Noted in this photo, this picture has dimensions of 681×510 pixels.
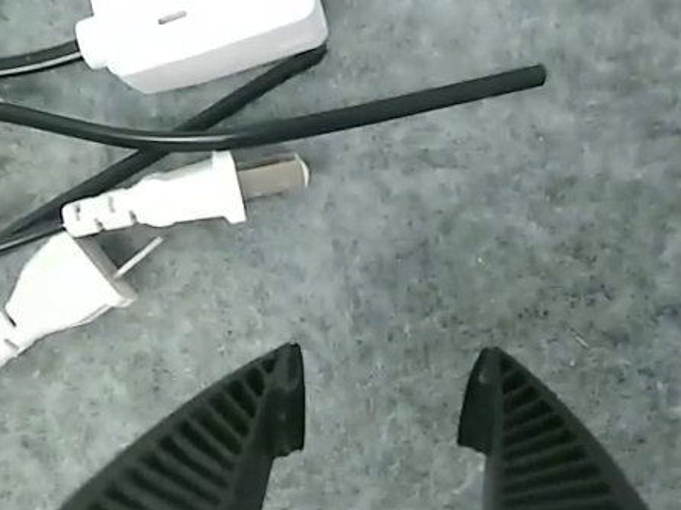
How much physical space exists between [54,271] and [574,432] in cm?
11.4

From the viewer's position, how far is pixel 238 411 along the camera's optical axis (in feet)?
0.36

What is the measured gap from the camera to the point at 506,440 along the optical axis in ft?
0.34

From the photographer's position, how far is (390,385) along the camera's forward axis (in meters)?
0.16

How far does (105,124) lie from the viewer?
0.17 m

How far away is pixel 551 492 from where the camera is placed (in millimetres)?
93

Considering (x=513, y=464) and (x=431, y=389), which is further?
(x=431, y=389)

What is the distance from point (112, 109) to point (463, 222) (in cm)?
9.0

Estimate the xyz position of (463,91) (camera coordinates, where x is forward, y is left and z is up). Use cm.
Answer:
(16.4, -2.9, 3.9)

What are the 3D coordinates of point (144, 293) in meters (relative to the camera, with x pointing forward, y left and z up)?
(0.168, 0.047, -0.009)

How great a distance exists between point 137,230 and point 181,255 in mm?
13

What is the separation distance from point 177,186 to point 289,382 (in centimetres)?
5.5

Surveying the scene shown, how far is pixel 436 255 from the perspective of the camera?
16.3 cm

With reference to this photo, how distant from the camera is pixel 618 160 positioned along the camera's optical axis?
16.2 centimetres

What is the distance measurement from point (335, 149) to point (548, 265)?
57 mm

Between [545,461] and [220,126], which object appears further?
[220,126]

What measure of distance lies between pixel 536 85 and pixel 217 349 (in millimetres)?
98

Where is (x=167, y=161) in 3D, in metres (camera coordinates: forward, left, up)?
(0.169, 0.042, 0.023)

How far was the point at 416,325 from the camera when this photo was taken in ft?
0.54

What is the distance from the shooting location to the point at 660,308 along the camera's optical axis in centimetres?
15.9

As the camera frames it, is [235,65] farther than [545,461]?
Yes
